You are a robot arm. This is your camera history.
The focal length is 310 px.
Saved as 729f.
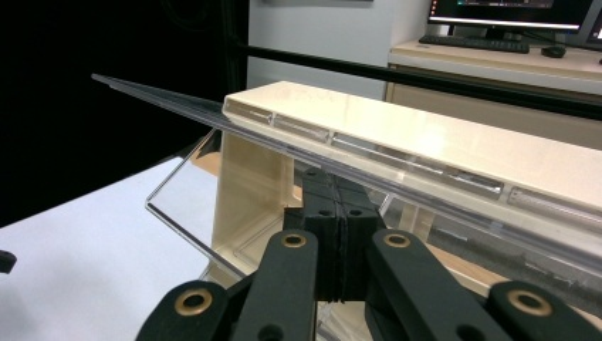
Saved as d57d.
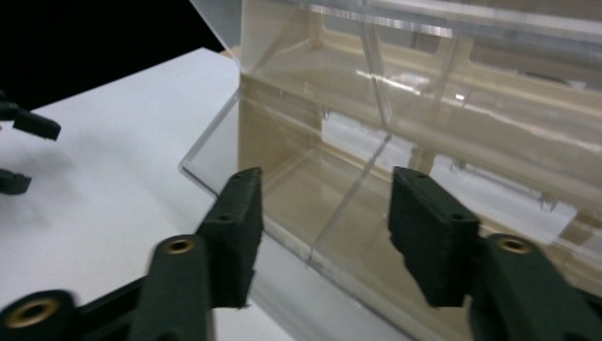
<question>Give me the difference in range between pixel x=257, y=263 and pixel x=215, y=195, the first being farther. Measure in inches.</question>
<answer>Pixel x=257, y=263 is 1.7 in farther back.</answer>
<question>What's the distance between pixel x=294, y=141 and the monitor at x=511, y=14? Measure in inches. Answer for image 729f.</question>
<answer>60.0 in or so.</answer>
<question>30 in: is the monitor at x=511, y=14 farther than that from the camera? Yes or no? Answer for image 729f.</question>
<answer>yes</answer>
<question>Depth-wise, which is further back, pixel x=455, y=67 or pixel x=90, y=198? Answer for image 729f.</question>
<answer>My answer is pixel x=455, y=67.</answer>
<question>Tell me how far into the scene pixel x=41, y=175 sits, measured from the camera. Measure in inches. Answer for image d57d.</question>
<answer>Somewhere near 14.2 in.</answer>
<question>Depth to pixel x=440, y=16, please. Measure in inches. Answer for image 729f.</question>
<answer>About 55.1 in from the camera.</answer>
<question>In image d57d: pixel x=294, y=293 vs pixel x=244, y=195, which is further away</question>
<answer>Probably pixel x=294, y=293.</answer>
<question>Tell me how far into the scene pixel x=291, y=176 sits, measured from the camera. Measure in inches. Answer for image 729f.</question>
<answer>Maybe 11.1 in.</answer>
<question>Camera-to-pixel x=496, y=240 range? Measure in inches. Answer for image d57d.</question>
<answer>Close to 2.7 in.</answer>
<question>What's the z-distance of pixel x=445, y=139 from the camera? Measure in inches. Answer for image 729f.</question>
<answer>About 6.4 in from the camera.</answer>
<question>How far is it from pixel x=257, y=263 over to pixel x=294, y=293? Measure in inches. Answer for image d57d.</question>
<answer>The distance is about 1.7 in.</answer>
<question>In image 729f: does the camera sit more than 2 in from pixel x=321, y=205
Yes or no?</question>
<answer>yes</answer>
